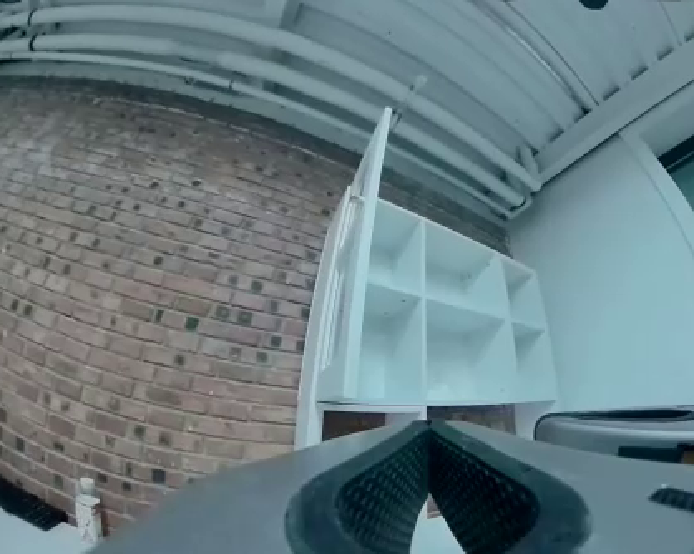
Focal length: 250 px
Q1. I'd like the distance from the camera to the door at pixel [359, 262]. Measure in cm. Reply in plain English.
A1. The camera is 34.9cm from the door at pixel [359, 262].

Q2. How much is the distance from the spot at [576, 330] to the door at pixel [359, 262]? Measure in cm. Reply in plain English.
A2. I'd say 132.5cm.

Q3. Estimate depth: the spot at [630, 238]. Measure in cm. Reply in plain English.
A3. It's 73.7cm away.

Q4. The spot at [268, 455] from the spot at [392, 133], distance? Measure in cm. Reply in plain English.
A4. Estimated: 144.6cm.

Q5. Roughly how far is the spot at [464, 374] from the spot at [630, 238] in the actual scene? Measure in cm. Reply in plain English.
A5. Around 111.7cm, point to point.

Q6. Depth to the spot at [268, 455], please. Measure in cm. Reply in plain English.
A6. That's 66.5cm.

